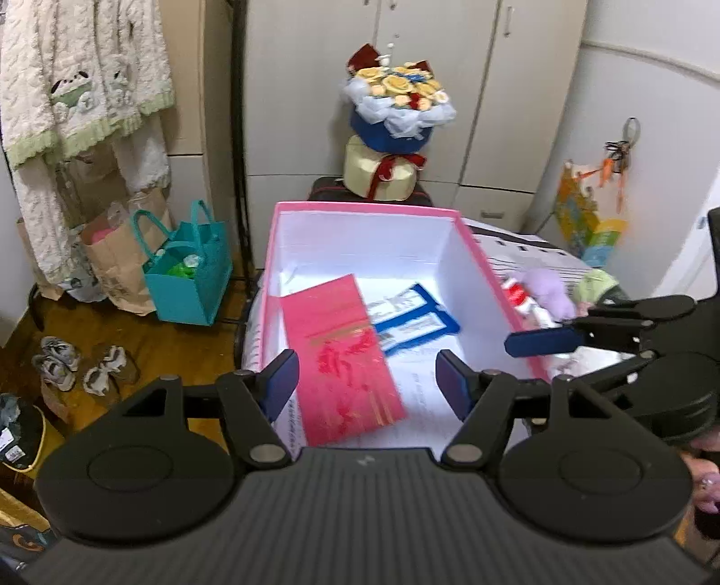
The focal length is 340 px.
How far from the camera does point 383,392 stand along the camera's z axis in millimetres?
283

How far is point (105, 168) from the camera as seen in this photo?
0.886 m

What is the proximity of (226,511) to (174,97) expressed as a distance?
42.55 inches

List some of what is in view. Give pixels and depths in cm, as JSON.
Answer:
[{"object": "blue packet", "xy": [414, 319], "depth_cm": 36.0}, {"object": "box", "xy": [360, 211], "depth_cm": 36.0}, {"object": "bouquet", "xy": [398, 107], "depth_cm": 64.6}, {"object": "red envelope", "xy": [344, 360], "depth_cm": 30.9}]

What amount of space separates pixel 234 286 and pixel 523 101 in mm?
1246

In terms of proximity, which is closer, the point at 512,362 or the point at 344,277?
the point at 512,362

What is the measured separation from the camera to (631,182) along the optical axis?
2.226ft

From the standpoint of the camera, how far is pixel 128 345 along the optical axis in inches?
39.09

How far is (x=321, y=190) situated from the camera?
2.974 ft

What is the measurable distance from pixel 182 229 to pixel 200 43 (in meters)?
0.605

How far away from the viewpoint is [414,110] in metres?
0.656

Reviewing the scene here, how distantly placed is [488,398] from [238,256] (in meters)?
1.287

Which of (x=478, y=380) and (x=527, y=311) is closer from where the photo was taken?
(x=478, y=380)

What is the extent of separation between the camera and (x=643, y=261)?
648mm

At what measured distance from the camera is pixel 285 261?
15.40 inches

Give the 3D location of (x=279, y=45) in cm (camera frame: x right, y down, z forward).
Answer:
(-22.5, -62.2, 72.4)

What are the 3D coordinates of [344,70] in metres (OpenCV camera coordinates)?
(-0.052, -0.571, 0.801)
